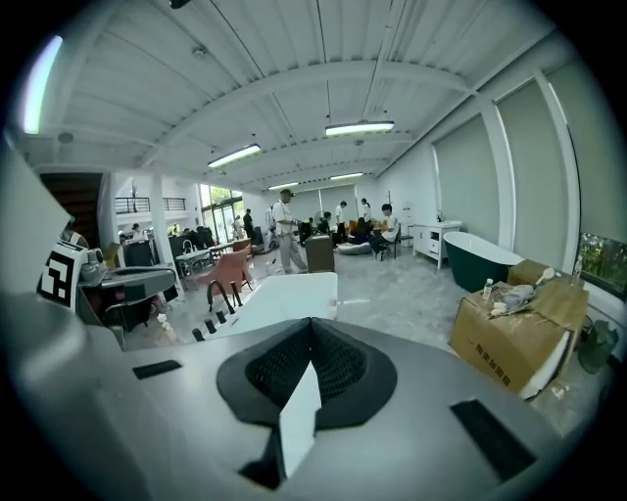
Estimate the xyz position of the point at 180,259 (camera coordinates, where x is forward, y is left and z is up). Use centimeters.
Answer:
(274.8, 307.5, -27.5)

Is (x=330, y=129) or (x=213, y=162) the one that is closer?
(x=330, y=129)

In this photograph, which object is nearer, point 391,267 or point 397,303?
point 397,303

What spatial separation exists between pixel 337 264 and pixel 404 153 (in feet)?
11.932

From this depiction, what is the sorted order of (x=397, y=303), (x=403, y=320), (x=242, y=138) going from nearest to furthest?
1. (x=403, y=320)
2. (x=397, y=303)
3. (x=242, y=138)

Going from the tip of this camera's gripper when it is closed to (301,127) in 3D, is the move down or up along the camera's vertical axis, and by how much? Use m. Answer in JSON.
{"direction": "up", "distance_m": 2.348}

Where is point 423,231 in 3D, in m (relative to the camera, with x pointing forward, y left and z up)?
(2.648, -2.276, 0.343)

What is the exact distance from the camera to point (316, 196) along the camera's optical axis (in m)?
5.293

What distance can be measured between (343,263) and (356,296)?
4.848ft

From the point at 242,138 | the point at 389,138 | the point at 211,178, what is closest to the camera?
the point at 242,138

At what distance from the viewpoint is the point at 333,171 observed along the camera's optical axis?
4.793 m

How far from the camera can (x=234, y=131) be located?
2.035 m

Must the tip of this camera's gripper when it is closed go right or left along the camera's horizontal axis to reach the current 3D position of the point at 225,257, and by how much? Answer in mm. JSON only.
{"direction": "left", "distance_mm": 1110}

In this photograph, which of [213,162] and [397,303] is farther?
[213,162]

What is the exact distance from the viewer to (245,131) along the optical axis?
2.132 m

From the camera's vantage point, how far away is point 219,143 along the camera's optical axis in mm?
2252

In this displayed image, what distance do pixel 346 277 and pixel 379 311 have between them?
111.6 centimetres

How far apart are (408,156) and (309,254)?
3.801 metres

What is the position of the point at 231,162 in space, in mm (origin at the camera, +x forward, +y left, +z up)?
(3263, 2134, 2220)

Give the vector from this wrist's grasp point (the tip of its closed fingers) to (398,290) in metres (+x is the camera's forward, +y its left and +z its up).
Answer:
(1.808, -1.218, -0.553)

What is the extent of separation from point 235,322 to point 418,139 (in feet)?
14.253

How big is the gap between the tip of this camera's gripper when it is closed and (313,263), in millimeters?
2531

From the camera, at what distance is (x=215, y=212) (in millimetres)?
4967

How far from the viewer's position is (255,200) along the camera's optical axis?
16.992ft

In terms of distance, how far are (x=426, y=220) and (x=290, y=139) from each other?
12.044 feet

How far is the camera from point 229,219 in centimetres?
496.4

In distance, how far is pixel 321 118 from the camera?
2.150 m
